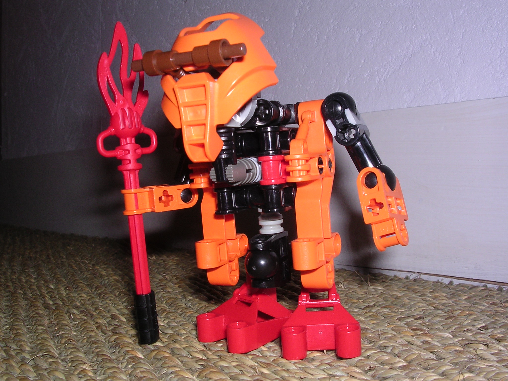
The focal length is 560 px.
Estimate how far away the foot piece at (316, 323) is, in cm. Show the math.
Edges: (281, 328), (360, 328)
True span ≈ 2.5 cm
Apparent span = 360 − 281 = 79 px
Distance from the camera = focal length × true span / apparent span = 560 × 2.5 / 79 = 17.7 cm
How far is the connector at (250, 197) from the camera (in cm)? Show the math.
Edges: (217, 199), (295, 197)
True span ≈ 2.3 cm
Apparent span = √((295 − 217)² + (199 − 197)²) = 78 px
Distance from the camera = focal length × true span / apparent span = 560 × 2.3 / 78 = 16.5 cm
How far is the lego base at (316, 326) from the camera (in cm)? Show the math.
Edges: (281, 329), (360, 329)
True span ≈ 2.5 cm
Apparent span = 360 − 281 = 79 px
Distance from the camera = focal length × true span / apparent span = 560 × 2.5 / 79 = 17.7 cm
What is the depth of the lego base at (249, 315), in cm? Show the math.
Edges: (205, 341), (274, 287)
True span ≈ 2.9 cm
Apparent span = √((274 − 205)² + (341 − 287)²) = 88 px
Distance from the camera = focal length × true span / apparent span = 560 × 2.9 / 88 = 18.5 cm
